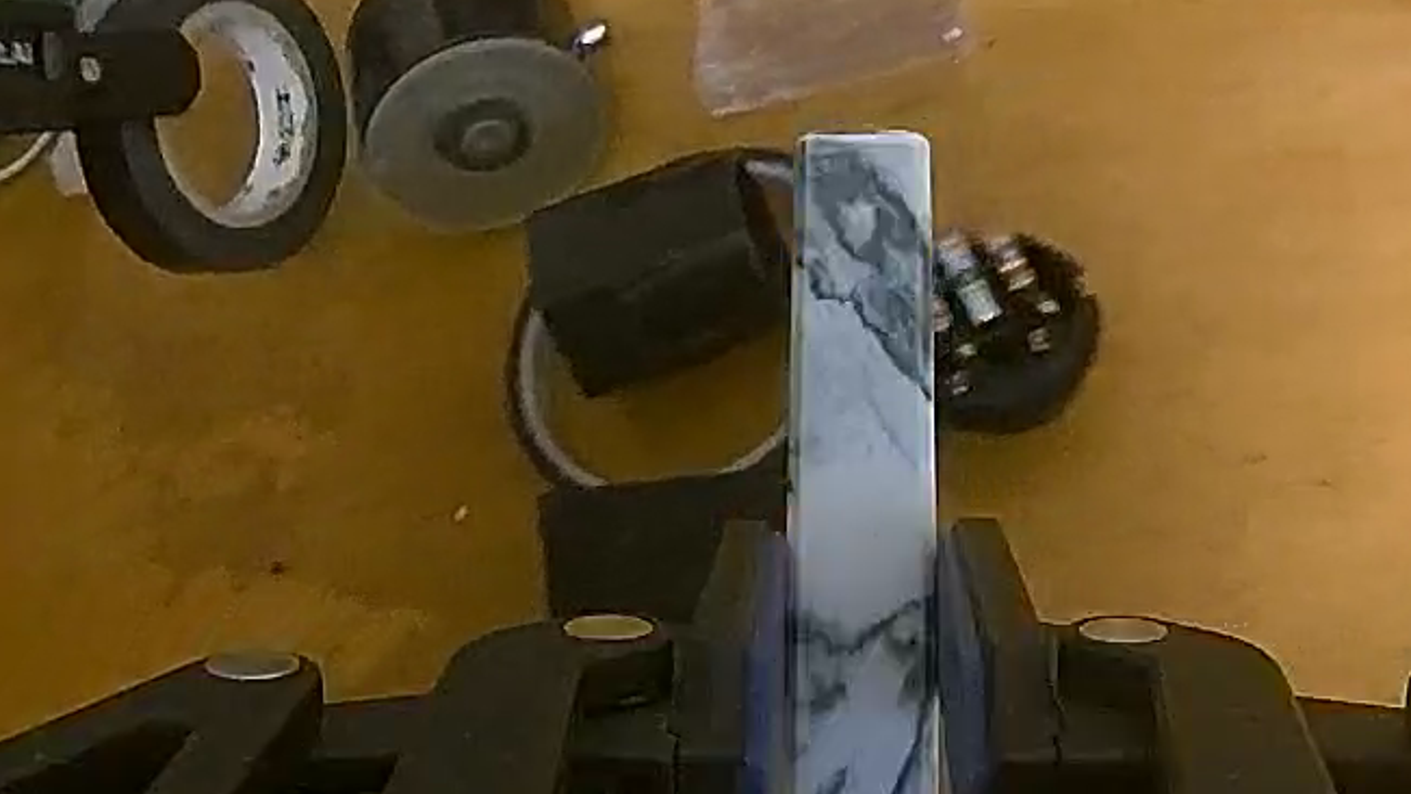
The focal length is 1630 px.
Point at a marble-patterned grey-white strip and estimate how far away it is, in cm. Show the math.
Position in the image: (861, 530)
Edges: (792, 568), (933, 568)
Span in pixels = 933 - 792 = 141 px
True span ≈ 1.1 cm
Distance from the camera = focal length · true span / span in pixels = 1630 · 1.1 / 141 = 12.7 cm
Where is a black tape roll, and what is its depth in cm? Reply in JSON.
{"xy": [126, 178], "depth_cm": 28.4}
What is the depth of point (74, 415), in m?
0.419
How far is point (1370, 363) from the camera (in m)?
0.300
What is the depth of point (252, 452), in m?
0.388
